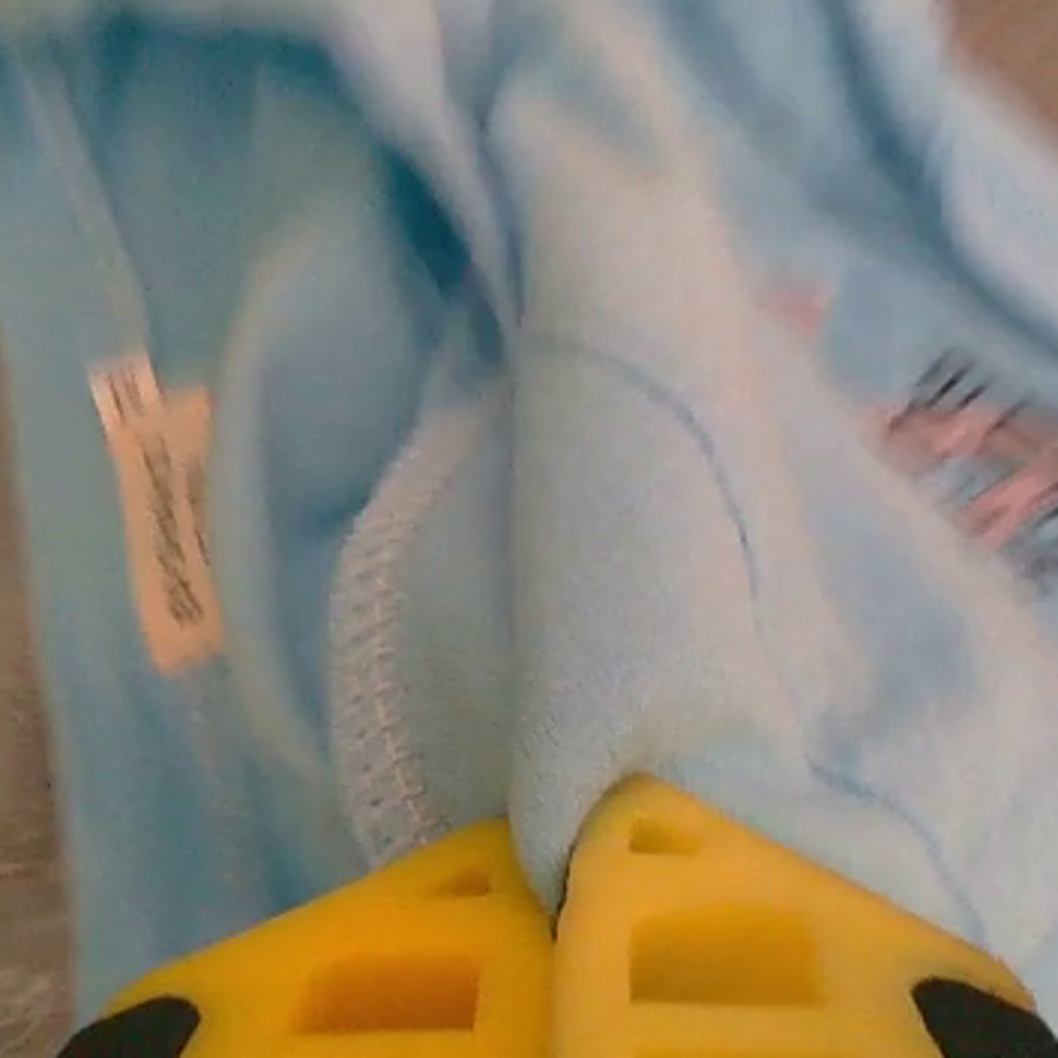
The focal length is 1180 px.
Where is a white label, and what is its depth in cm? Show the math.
Location: (160, 508)
Edges: (143, 356), (204, 661)
Size in pixels = sqrt((204 - 143)^2 + (661 - 356)^2) = 311 px
Physical size ≈ 5.5 cm
Depth = focal length * physical size / size in pixels = 1180 * 5.5 / 311 = 20.9 cm
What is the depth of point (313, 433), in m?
0.20
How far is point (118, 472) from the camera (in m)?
0.21
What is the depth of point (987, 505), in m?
0.26
